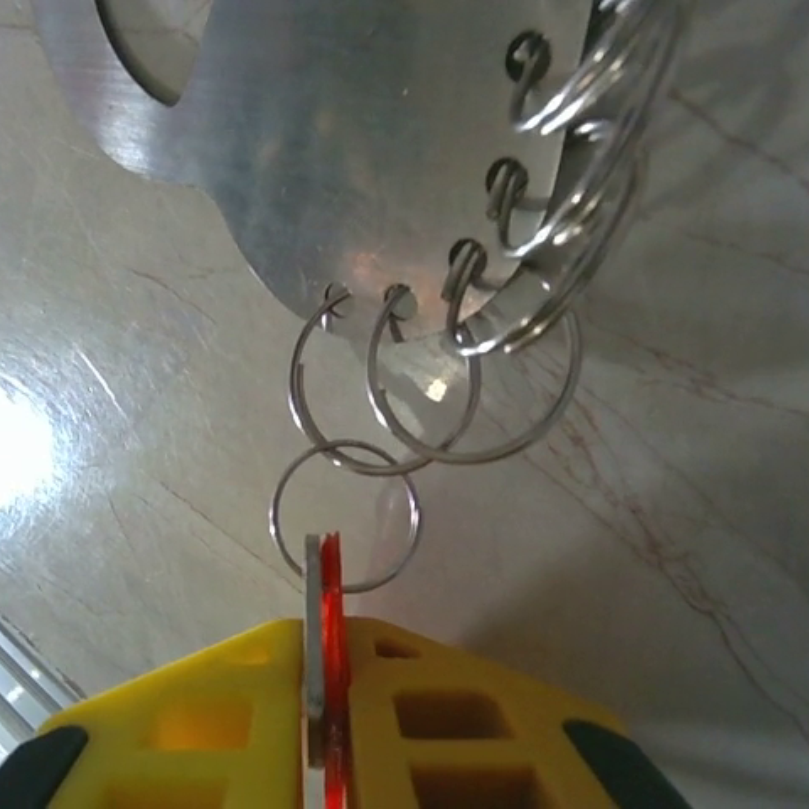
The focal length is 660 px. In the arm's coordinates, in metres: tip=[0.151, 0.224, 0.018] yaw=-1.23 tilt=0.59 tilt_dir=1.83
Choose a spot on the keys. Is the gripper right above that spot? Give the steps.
Keys: pixel (322, 648)
Going straight down, the gripper lands at: (362, 610)
Offset right in the image ≈ 0.007 m, after correcting for the viewing angle (in raw pixels, the point is left of the landing spot)
Offset up in the image ≈ 0.014 m, after correcting for the viewing angle (in raw pixels, the point is below the landing spot)
Image right, in the arm's axes = (cos(yaw), sin(yaw)) = (cos(-1.23), sin(-1.23)) = (0.334, -0.942)
Image up, in the arm's axes = (-sin(yaw), cos(yaw)) = (0.942, 0.334)
Move = offset right · image right + offset up · image up = 0.007 · (0.334, -0.942) + 0.014 · (0.942, 0.334) = (0.016, -0.002) m
Goal = tip + move = (0.151, 0.224) + (0.016, -0.002) = (0.167, 0.222) m
Distance to move = √(0.016² + (-0.002)²) = 0.016 m
Lined up (within 0.02 m)? 0.016 < 0.02, so yes
